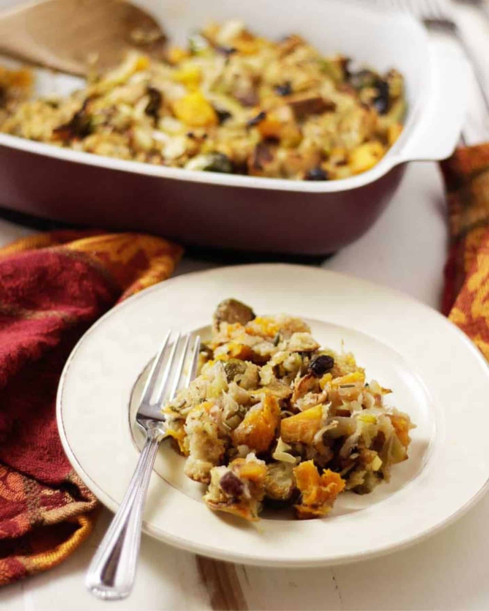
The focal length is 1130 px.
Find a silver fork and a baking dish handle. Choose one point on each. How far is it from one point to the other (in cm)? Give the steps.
Silver fork: pixel (129, 513), depth ≈ 61.4 cm
Baking dish handle: pixel (440, 107), depth ≈ 91.0 cm
Difference in the image plane ≈ 35.0 cm
Depth difference = 91.0 - 61.4 = 29.6 cm
Straight-line distance = sqrt(difference in the image plane^2 + depth difference^2) = sqrt(35.0^2 + 29.6^2) = 45.8 cm
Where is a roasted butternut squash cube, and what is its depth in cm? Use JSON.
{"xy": [258, 426], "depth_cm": 65.6}
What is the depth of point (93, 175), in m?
0.838
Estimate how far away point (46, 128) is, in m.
0.959
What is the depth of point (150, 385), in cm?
72.3
